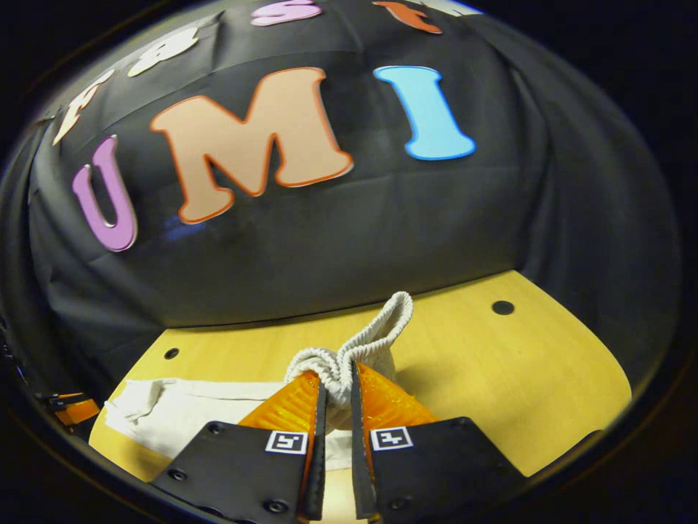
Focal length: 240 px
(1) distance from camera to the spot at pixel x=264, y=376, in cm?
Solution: 39.1 cm from the camera.
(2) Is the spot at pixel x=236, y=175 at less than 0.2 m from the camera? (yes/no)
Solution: no
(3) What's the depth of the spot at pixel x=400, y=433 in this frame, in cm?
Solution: Approximately 6.0 cm.
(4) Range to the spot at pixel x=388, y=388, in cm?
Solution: About 10.5 cm from the camera.
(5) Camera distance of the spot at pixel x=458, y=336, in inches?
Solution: I'd estimate 16.8 in.
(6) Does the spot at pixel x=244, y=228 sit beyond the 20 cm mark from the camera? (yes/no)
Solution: yes
